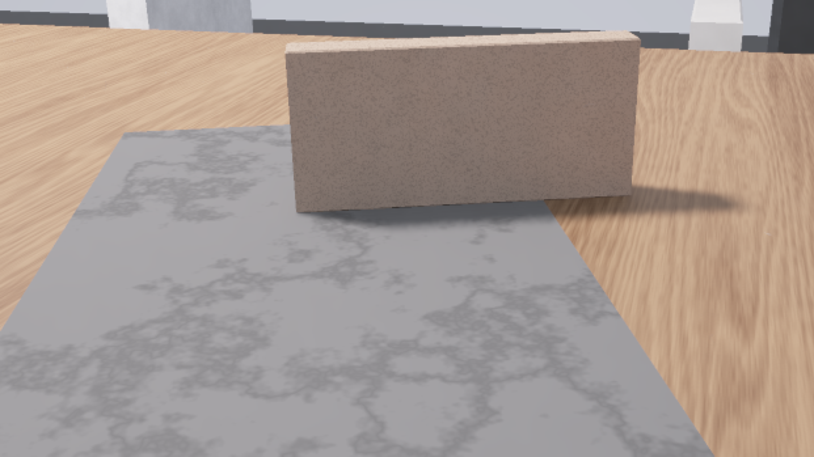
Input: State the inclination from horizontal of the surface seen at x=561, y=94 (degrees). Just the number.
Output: 90
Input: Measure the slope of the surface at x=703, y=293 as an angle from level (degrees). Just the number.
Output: 0
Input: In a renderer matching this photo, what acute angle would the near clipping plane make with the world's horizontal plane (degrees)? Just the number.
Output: 68
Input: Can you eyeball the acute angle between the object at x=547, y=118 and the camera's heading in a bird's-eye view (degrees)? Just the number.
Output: 86
